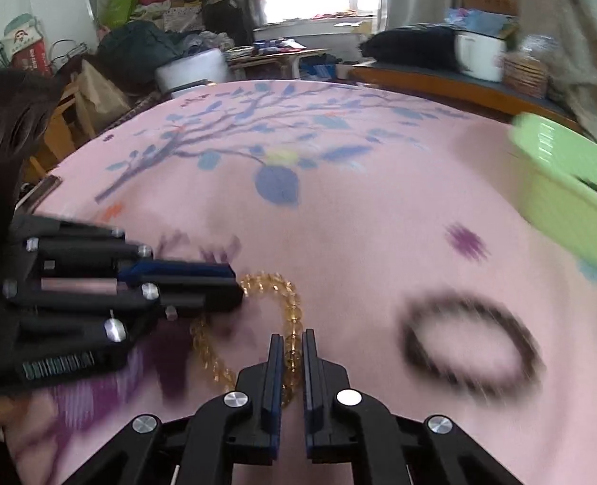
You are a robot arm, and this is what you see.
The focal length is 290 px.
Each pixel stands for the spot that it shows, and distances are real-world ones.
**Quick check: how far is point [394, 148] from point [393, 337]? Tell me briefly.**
Somewhere around 198 mm.

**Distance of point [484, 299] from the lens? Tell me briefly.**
Around 128 mm.

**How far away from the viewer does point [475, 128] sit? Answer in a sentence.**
I'd estimate 307 mm.

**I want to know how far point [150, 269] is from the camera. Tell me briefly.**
Around 122 mm.

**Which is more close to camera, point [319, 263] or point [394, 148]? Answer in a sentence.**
Point [319, 263] is closer.

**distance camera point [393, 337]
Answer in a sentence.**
That's 122 mm.

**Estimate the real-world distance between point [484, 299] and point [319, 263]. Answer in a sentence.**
They're about 93 mm apart.

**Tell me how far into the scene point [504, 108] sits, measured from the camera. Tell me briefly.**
Depth: 338 mm.

